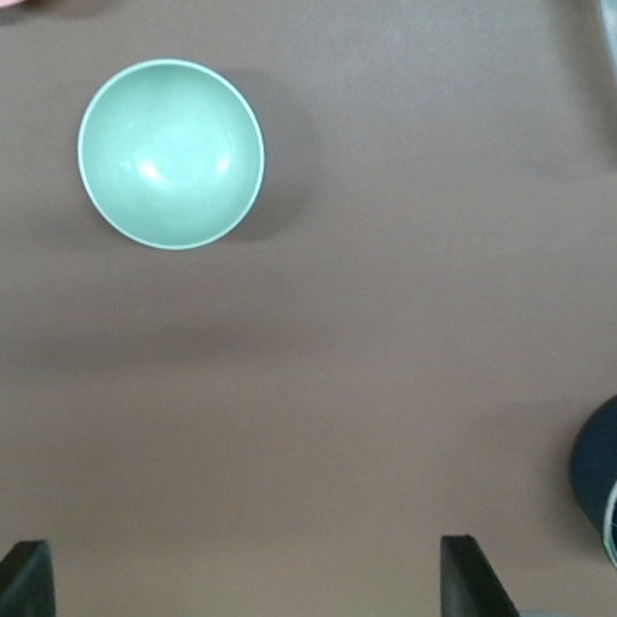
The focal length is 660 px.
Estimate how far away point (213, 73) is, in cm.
48.2
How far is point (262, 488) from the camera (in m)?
0.611
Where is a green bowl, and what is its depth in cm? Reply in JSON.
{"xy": [170, 138], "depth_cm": 51.8}
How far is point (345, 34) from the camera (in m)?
0.496
